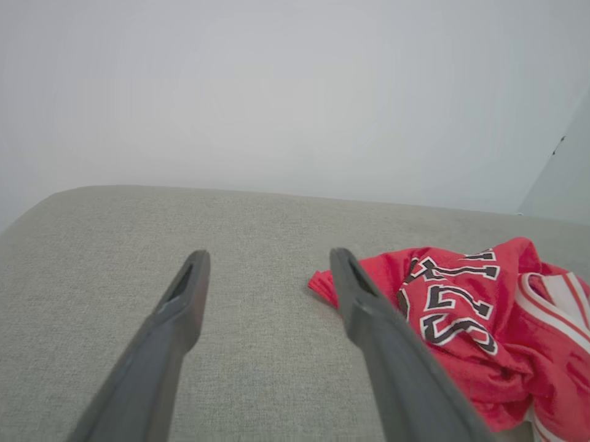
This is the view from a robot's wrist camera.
From the lens, the garment near (482, 313) is about 25 cm away.
From the garment near (482, 313) to the surface at (505, 410) it is 7 cm.
Comparing the surface at (556, 274) with the surface at (335, 91), the nearer to the camera is the surface at (556, 274).
In this image, the depth of the surface at (361, 195) is roughly 71 cm.
The scene depth at the surface at (117, 42) is 45 cm.
Looking through the camera, the surface at (61, 81) is about 47 cm away.
The camera sees the surface at (505, 410) at a depth of 22 cm.
From the surface at (361, 195) to the surface at (238, 369) it is 54 cm.
